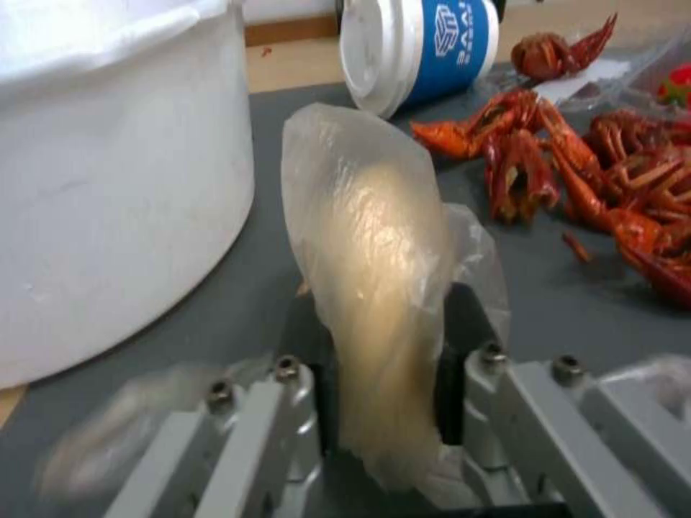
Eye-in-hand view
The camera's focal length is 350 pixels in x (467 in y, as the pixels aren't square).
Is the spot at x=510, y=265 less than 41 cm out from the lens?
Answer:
Yes
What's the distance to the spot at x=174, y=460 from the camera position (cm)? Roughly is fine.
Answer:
Estimated at 7 cm.
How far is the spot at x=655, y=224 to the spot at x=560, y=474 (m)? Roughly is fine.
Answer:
My estimate is 0.13 m.
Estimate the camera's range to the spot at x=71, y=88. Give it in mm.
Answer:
The spot at x=71, y=88 sits about 97 mm away.
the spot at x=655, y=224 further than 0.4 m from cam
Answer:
No
